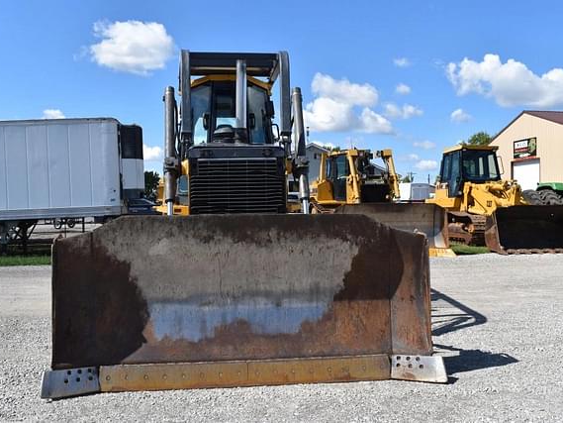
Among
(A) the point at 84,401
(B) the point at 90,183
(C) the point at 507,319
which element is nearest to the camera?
(A) the point at 84,401

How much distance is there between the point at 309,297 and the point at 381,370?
30.5 inches

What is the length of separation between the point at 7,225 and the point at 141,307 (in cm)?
1266

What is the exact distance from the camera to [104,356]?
4358 millimetres

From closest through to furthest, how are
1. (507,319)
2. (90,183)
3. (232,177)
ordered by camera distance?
1. (232,177)
2. (507,319)
3. (90,183)

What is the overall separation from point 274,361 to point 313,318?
17.8 inches

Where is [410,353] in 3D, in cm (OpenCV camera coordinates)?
(99, 109, 461)

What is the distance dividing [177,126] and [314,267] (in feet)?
9.85

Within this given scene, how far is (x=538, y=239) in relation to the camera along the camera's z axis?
47.6 feet

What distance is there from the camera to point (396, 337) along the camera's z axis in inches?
182

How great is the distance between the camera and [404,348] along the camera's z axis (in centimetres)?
462

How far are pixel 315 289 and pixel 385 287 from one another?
558 mm

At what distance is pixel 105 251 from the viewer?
4.45m

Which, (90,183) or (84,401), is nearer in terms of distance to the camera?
(84,401)

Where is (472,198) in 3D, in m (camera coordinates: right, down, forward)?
(5.29, -0.36, 16.56)

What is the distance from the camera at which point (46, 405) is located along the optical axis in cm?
411

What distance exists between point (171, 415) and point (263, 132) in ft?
13.1

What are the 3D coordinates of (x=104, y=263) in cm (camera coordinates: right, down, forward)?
(-133, 39, 444)

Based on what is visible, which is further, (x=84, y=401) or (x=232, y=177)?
(x=232, y=177)

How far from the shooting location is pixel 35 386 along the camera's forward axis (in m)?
4.54

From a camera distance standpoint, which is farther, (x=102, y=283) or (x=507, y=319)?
(x=507, y=319)

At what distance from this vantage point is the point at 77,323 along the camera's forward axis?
4359 millimetres

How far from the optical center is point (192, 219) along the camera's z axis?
15.0ft
